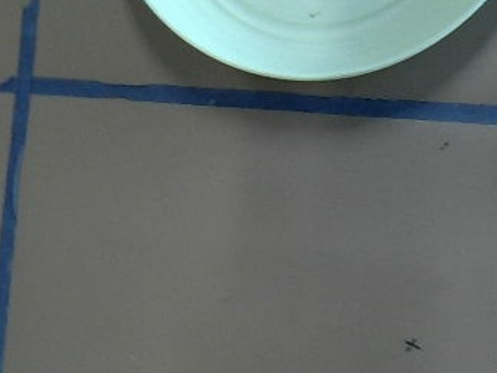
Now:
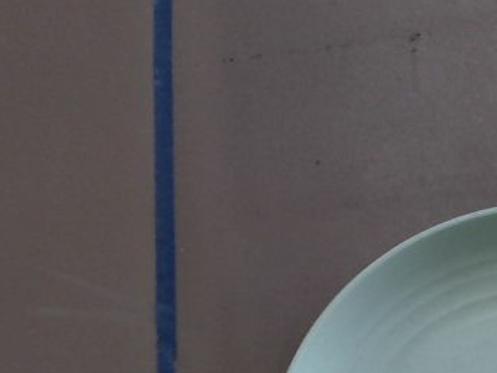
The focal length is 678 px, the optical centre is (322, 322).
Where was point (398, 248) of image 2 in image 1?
out of view
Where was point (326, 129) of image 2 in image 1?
out of view
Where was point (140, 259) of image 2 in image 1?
out of view
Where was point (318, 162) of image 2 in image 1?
out of view
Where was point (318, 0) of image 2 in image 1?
out of view
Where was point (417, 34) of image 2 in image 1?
out of view
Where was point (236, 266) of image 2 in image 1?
out of view
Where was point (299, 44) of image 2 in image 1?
out of view
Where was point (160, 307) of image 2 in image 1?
out of view
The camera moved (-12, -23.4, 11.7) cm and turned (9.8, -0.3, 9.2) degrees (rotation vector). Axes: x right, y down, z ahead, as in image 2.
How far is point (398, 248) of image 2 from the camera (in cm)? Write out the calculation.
Same point in image 1: out of view, so can't triangulate
Depth ≈ 27.9 cm
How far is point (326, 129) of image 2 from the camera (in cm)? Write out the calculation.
Same point in image 1: out of view, so can't triangulate
Depth ≈ 32.7 cm
